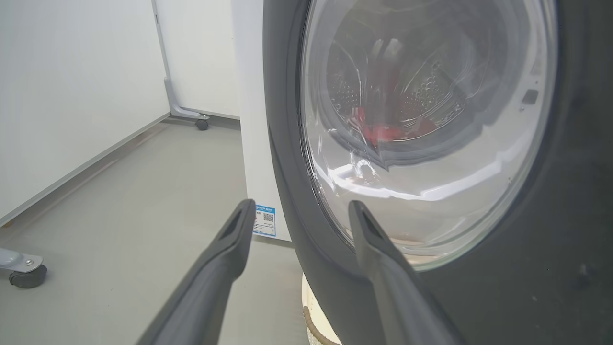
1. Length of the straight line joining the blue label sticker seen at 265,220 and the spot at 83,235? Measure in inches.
Around 19.0 in.
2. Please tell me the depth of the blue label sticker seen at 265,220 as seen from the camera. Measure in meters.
Around 0.569 m.
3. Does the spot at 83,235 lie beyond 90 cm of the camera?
Nope.
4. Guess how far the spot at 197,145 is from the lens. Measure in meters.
Around 0.975 m.
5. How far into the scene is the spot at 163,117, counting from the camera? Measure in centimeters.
Around 101.5 cm.
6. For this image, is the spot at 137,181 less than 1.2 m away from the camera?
Yep.
